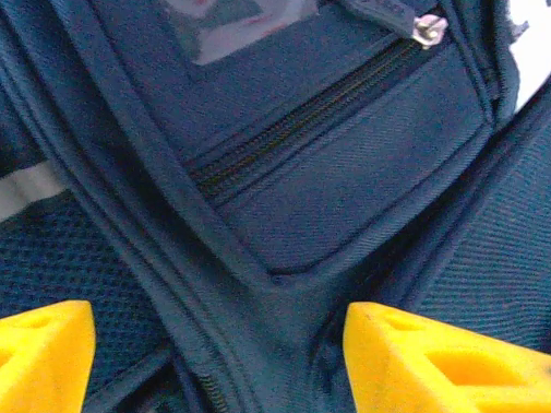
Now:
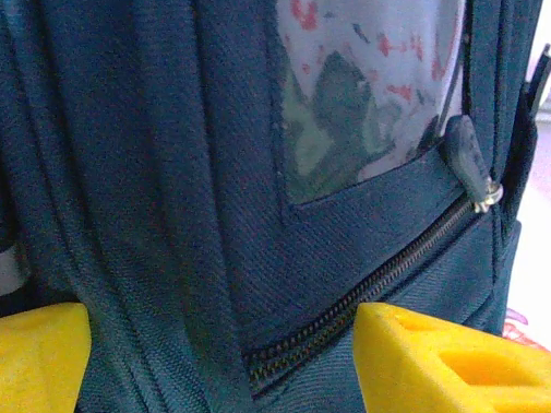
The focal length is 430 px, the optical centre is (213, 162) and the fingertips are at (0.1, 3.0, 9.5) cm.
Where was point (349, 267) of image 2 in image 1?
[271, 100]
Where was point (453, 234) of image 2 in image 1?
[404, 68]
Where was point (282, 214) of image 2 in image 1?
[189, 74]
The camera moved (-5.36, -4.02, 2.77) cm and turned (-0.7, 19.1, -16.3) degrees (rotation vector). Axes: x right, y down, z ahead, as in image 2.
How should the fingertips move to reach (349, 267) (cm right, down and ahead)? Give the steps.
In image 1: (271, 100)
Lens distortion: small
Corrected for the turn = (271, 100) rotated by (0.7, -19.1, 16.3) degrees = (144, 93)
Parallax in x = 144 - 349 = -205 px
Pixels from centre = 144 - 213 = -69 px
Depth = (focal length × move right - pixels from centre × move ahead) / parallax = (430 × (-5.36) - (-69) × 2.77) / (-205) = (-2304.8 - (-191.13)) / (-205) = -2113.67 / (-205) = 10.3 cm
Right of the camera = (x - centre x) × depth / focal length = (349 - 213) × 10.3 / 430 = 3.3 cm
Down from the camera = (y - centre y) × depth / focal length = (267 - 162) × 10.3 / 430 = 2.5 cm
From the fingertips = (right, down, depth) - fingertips = (3.3, 2.5, 10.3) - (0.1, 3.0, 9.5) = (3.2, -0.5, 0.8) cm
Between the fingers? maybe
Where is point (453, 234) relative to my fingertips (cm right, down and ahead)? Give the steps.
In image 1: (404, 68)
Lens distortion: small
Corrected for the turn = (404, 68) rotated by (0.7, -19.1, 16.3) degrees = (269, 104)
Parallax in x = 269 - 453 = -184 px
Pixels from centre = 269 - 213 = 56 px
Depth = (focal length × move right - pixels from centre × move ahead) / parallax = (430 × (-5.36) - 56 × 2.77) / (-184) = (-2304.8 - 155.12) / (-184) = -2459.92 / (-184) = 13.4 cm
Right of the camera = (x - centre x) × depth / focal length = (453 - 213) × 13.4 / 430 = 7.5 cm
Down from the camera = (y - centre y) × depth / focal length = (234 - 162) × 13.4 / 430 = 2.2 cm
From the fingertips = (right, down, depth) - fingertips = (7.5, 2.2, 13.4) - (0.1, 3.0, 9.5) = (7.4, -0.8, 3.9) cm
Between the fingers? no
